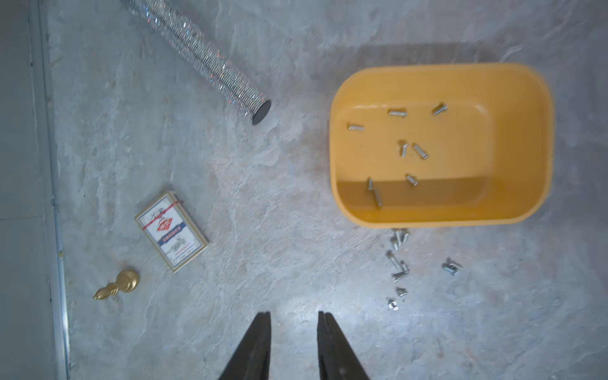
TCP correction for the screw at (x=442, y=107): right by 19cm, then up by 6cm
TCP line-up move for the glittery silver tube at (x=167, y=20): left by 15cm, then up by 15cm
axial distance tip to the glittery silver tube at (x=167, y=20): 25cm
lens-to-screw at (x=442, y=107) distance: 28cm
